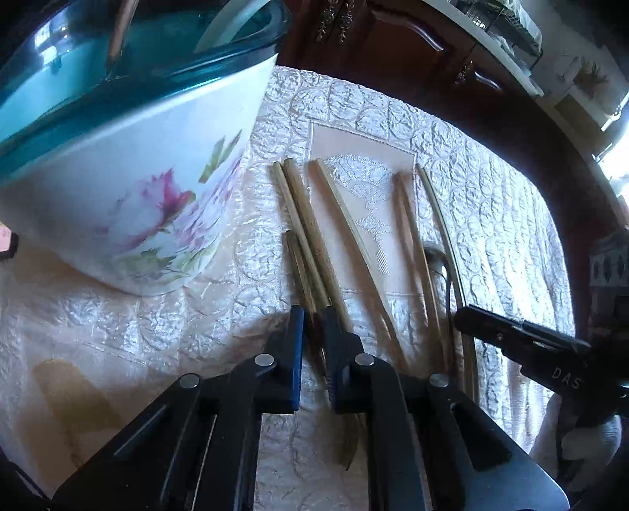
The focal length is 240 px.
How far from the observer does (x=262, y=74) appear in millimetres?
46

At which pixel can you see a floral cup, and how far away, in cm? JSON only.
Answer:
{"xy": [137, 188], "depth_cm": 3.9}

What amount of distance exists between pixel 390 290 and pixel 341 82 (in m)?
0.178

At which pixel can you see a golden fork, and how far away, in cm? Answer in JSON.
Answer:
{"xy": [295, 251], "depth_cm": 14.5}

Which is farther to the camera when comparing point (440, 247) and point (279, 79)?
point (440, 247)

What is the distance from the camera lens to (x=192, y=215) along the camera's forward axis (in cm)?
6.7

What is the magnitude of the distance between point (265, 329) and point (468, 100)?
0.916m

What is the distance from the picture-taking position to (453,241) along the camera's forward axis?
19.9 centimetres

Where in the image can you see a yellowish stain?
[70,393]

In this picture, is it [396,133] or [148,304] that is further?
[396,133]

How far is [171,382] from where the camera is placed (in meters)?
0.094

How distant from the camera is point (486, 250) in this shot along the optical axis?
8.50 inches

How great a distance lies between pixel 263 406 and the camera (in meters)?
0.069

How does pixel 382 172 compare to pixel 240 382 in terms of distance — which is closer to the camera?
pixel 240 382

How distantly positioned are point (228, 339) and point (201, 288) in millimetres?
31

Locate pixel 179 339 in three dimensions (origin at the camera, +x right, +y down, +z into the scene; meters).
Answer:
(-0.067, 0.041, 0.105)

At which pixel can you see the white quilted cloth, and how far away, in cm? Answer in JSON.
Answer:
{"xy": [491, 204], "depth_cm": 23.4}

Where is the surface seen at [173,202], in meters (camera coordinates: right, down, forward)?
(-0.035, -0.014, 0.053)

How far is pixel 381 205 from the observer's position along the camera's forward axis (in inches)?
7.11

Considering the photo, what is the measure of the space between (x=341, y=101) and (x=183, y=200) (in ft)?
0.566

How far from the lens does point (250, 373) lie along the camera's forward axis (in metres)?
0.076
